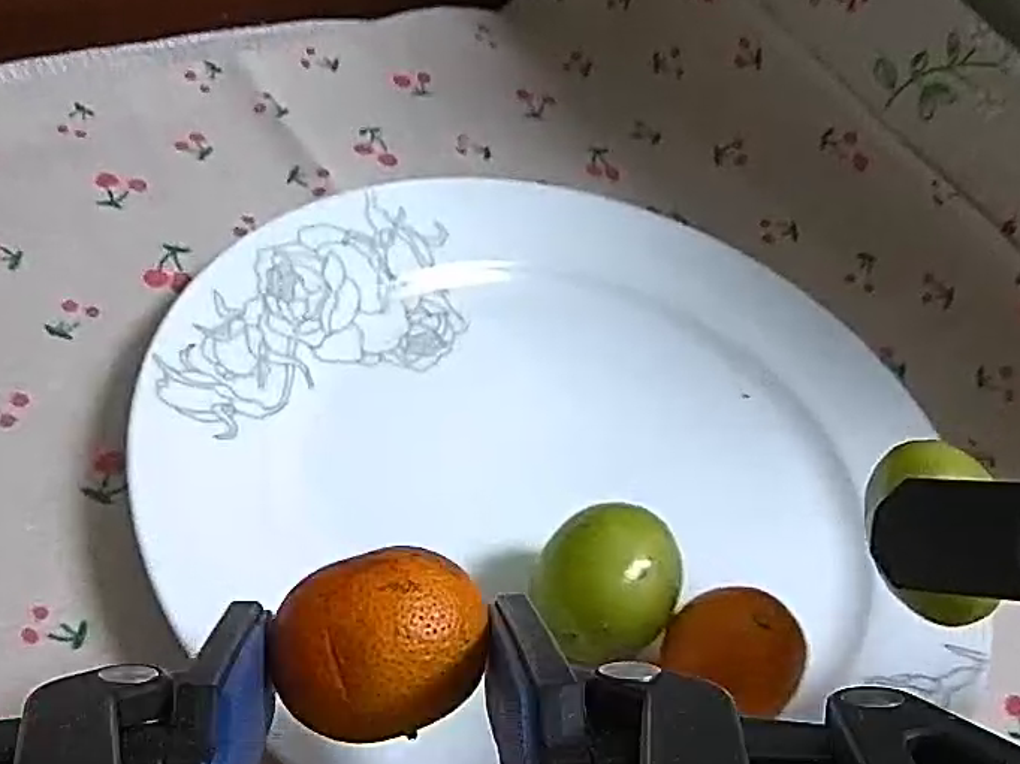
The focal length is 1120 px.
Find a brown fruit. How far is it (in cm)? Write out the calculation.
Pixel: (382, 643)
Edge pixels: (357, 557), (402, 734)
Apparent size = √((402 − 357)² + (734 − 557)²) = 183 px
Real size ≈ 2.4 cm
Depth = focal length × real size ÷ apparent size = 1120 × 2.4 ÷ 183 = 14.7 cm
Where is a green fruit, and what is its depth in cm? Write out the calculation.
Pixel: (606, 582)
Edge pixels: (568, 518), (650, 642)
Apparent size = √((650 − 568)² + (642 − 518)²) = 149 px
Real size ≈ 2.9 cm
Depth = focal length × real size ÷ apparent size = 1120 × 2.9 ÷ 149 = 21.8 cm
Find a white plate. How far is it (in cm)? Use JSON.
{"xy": [447, 367], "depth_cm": 27.4}
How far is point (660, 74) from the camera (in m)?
0.381
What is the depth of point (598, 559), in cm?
20.9
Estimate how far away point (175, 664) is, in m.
0.208
